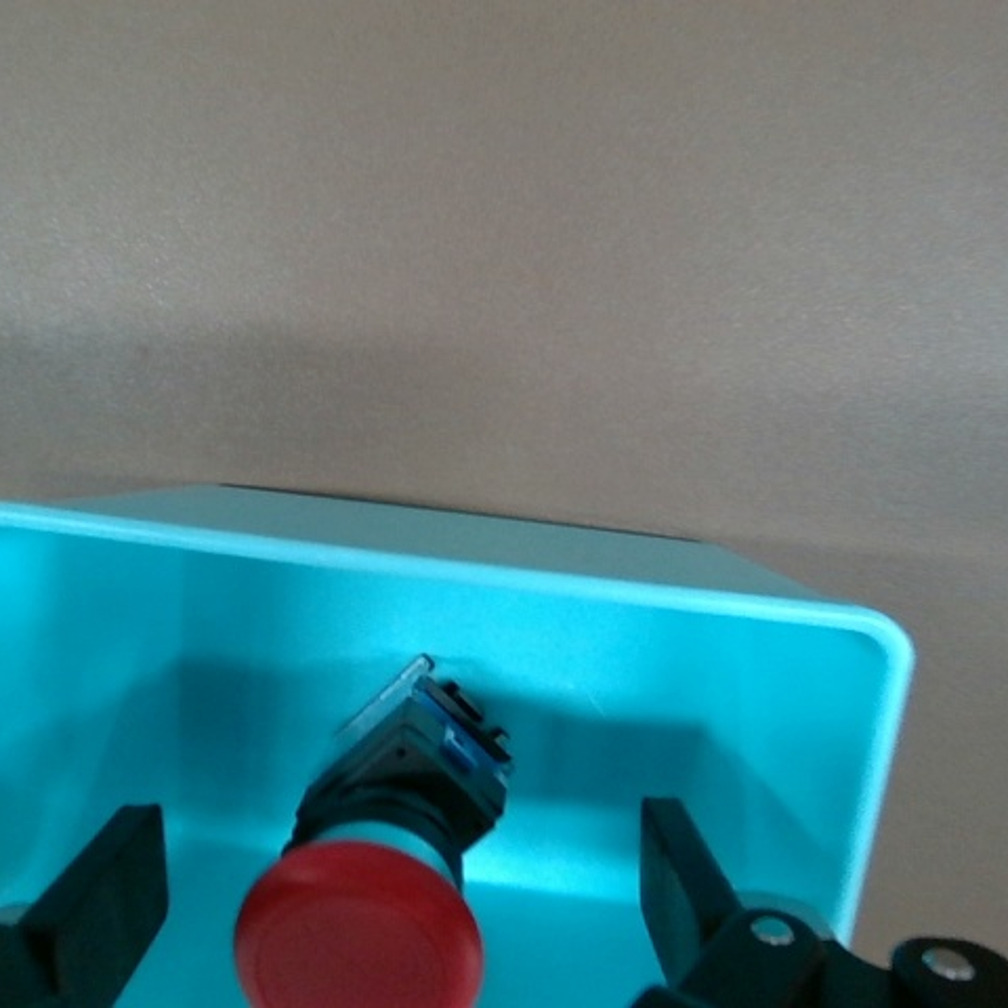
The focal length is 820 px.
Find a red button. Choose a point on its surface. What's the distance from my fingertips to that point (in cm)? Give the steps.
Where the fingertips would meet: pixel (406, 820), depth: about 16.4 cm
Red button: pixel (351, 925), depth: about 11.9 cm
Forward = object depth - fingertip depth = 11.9 - 16.4 = -4.5 cm
Right of the fingertips: about -0.5 cm
Down from the fingertips: about -0.2 cm
Distance = sqrt(forward^2 + right^2 + down^2) = sqrt((-4.5)^2 + (-0.5)^2 + (-0.2)^2) = 4.5 cm
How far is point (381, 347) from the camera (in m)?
0.181
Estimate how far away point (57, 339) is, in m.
0.186
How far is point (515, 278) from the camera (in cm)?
17.7
